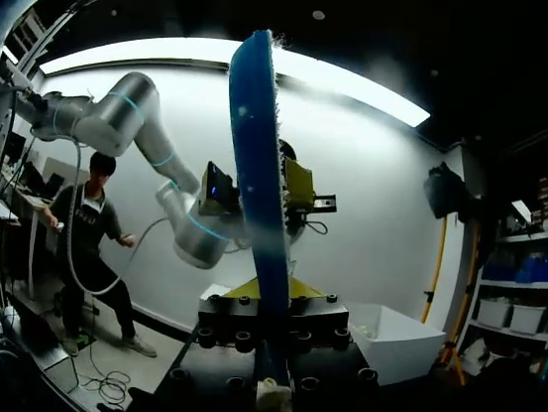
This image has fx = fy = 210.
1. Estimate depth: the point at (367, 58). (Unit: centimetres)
170.4 centimetres
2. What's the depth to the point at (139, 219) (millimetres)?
1463 millimetres
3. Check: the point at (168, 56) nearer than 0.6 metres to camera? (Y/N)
N
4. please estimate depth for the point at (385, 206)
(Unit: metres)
1.708 metres
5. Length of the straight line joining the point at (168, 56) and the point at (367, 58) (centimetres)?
208.5 centimetres
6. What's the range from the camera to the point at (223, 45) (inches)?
54.2 inches
